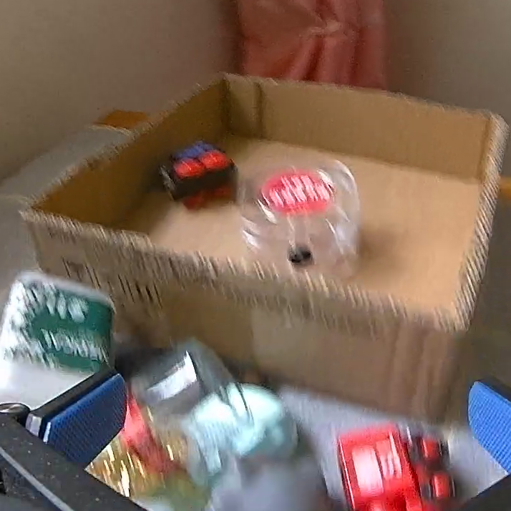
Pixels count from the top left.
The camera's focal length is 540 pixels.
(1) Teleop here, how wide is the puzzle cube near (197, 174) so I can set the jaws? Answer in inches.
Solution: 2.0 in
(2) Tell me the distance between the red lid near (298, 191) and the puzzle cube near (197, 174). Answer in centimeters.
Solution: 8.6 cm
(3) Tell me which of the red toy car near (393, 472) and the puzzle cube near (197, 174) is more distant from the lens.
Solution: the puzzle cube
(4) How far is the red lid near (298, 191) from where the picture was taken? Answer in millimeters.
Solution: 332 mm
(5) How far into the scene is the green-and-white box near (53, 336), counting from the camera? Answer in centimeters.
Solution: 25.1 cm
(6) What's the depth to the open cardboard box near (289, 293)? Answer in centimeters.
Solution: 24.0 cm
